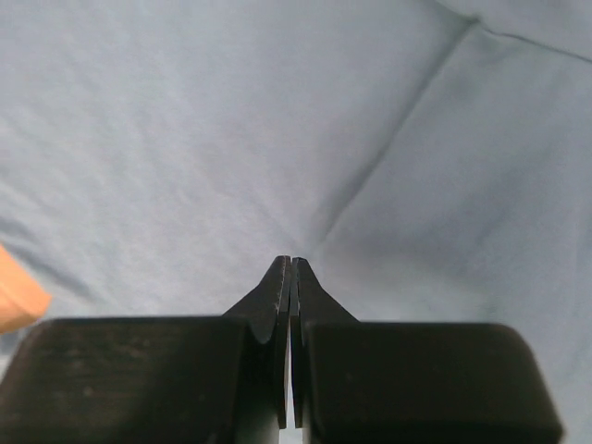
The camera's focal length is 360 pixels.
The camera sees pixel (x=79, y=128) at a depth of 18.3 centimeters.
The distance from the camera to pixel (x=180, y=244) is 19.3 centimeters.
From the viewpoint of this photo, pixel (x=573, y=143) is 13.8 centimeters away.
Of pixel (x=31, y=158) and pixel (x=207, y=79), the shallower in depth is pixel (x=207, y=79).
Looking at pixel (x=215, y=106) and pixel (x=72, y=293), what sits nearer the lens is pixel (x=215, y=106).
